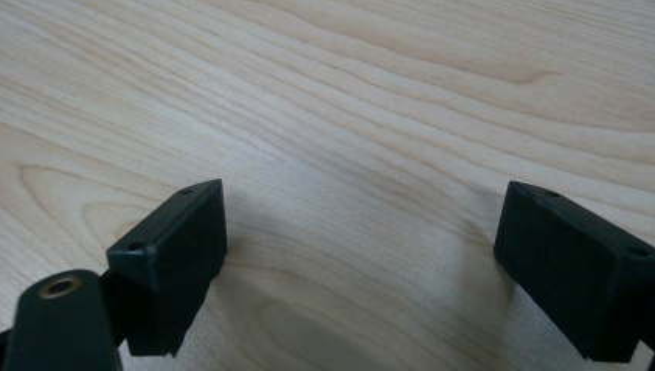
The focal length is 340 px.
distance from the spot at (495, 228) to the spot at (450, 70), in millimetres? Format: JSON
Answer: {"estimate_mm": 67}
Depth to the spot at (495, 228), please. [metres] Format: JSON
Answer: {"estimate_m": 0.106}
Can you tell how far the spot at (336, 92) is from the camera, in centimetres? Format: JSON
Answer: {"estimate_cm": 13.0}
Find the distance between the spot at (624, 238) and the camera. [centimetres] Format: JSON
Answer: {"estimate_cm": 6.2}
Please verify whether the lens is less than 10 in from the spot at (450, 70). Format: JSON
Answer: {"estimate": true}
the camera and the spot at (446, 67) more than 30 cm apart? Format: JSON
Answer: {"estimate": false}
